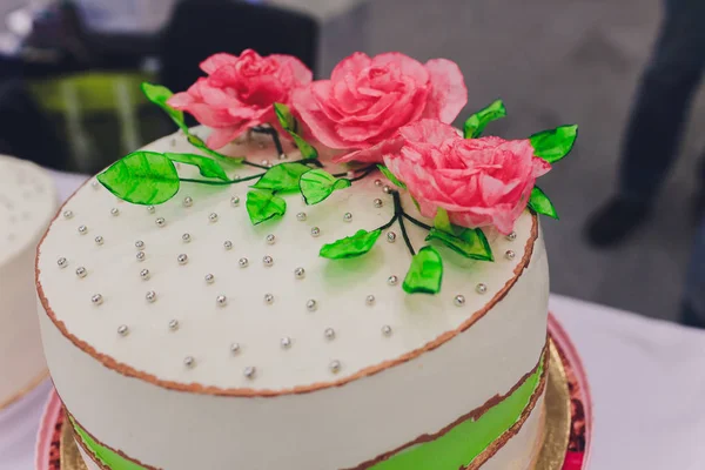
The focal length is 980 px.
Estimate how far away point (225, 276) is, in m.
0.41
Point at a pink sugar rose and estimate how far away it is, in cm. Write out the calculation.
Location: (378, 102)
Edges: (303, 121), (463, 80)
Apparent span = sqrt((463 - 303)**2 + (121 - 80)**2) = 165 px
True span ~ 7.5 cm
Distance = focal length * true span / apparent span = 980 * 7.5 / 165 = 44.5 cm
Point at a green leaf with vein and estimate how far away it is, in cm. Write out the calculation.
Location: (141, 179)
Edges: (98, 176), (178, 180)
Apparent span = sqrt((178 - 98)**2 + (180 - 176)**2) = 80 px
True span ~ 3.6 cm
Distance = focal length * true span / apparent span = 980 * 3.6 / 80 = 44.1 cm
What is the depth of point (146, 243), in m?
0.43
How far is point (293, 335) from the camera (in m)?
0.39
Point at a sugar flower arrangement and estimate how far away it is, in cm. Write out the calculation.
Location: (366, 141)
Edges: (147, 95), (549, 169)
Apparent span = sqrt((549 - 147)**2 + (169 - 95)**2) = 409 px
True span ~ 18.5 cm
Distance = focal length * true span / apparent span = 980 * 18.5 / 409 = 44.3 cm
